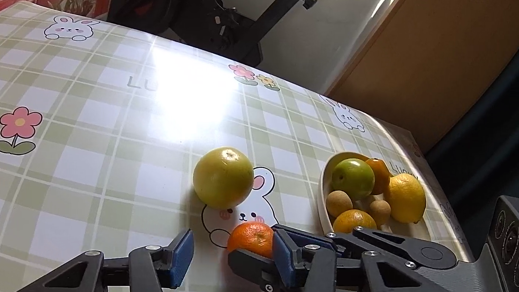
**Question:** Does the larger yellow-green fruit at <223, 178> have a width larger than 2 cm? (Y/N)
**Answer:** Y.

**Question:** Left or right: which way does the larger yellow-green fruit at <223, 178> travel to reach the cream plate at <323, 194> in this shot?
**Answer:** Right.

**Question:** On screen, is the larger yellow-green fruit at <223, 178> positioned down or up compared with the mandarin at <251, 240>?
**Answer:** Up.

